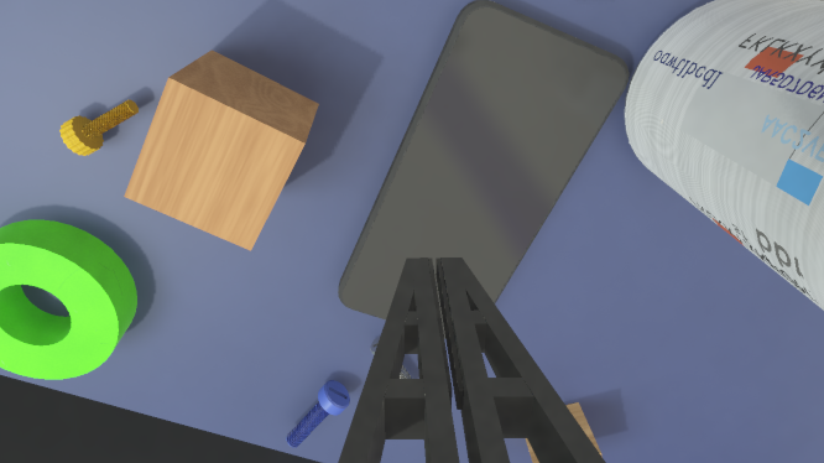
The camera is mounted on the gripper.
Is the roll of tape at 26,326 still farther away than 0.063 m along the line the tool tip is pointing? Answer yes or no. -> yes
How far to go forward till I'm level with the surface at 46,191? A rough figure will do. -> 0.10 m
Looking at this photo, what's the depth of the can? A rough figure will do. -> 0.12 m
Tell me the up/down offset of the bolt at pixel 329,402 relative to the end effector's line of sight in the wrist image. A rough figure will do. -> 0.14 m down
Along the approach axis only, how far from the fingertips to the bolt at pixel 329,402? A rough figure will do. -> 0.09 m
Question for the scene: gripper goes 0.18 m ahead in its facing direction — is the phone still beyond it? Answer yes or no. -> no
For alignment with the roll of tape, what lateral step should the arm take? A rough figure will do. -> 0.17 m to the left
